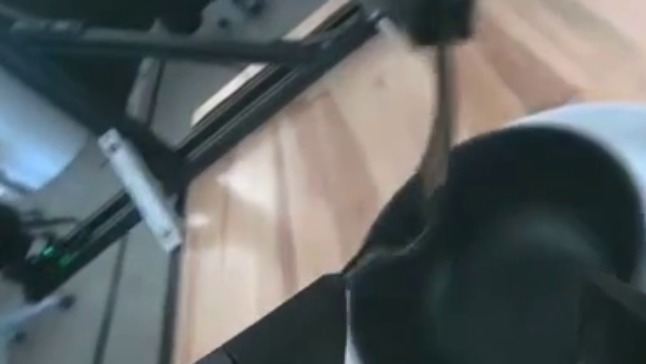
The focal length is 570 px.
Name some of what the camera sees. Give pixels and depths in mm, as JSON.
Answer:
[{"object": "bowl", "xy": [512, 280], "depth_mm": 303}]

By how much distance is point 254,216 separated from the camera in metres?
0.572

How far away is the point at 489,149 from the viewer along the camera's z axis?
0.295 m

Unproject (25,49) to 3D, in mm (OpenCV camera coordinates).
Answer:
(-289, -130, 611)

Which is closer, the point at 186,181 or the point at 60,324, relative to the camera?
the point at 186,181

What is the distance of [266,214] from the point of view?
1.836 ft

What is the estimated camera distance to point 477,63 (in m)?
0.481

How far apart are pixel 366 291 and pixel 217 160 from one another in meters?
0.452

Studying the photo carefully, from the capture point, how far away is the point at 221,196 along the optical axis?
64.3cm

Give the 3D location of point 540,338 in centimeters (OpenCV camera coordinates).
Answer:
(10.8, 7.9, 27.1)

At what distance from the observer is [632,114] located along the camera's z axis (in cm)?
30.7

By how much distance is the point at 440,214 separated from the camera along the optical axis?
312 mm

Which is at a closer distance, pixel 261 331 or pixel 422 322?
pixel 261 331

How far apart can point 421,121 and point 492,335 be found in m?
0.233

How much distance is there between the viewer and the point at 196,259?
23.42 inches

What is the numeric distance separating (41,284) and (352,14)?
1.730 feet

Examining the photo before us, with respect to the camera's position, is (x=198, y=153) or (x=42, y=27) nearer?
(x=42, y=27)

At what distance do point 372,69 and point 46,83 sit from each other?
334mm
